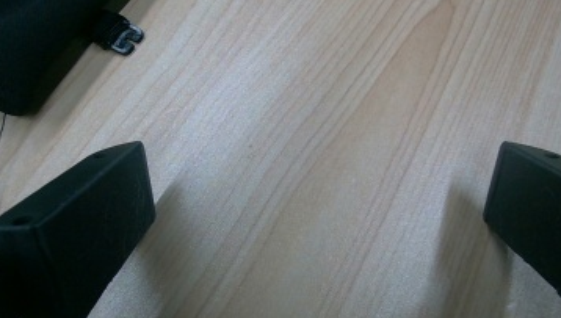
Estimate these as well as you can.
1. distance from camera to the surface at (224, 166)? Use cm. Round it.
10 cm.
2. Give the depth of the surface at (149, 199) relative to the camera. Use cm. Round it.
9 cm.
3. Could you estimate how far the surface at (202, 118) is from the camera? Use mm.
110 mm.
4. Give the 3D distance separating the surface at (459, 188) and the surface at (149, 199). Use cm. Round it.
9 cm.
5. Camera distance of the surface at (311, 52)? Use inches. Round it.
5 in.
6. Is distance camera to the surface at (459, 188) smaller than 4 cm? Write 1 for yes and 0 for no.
0
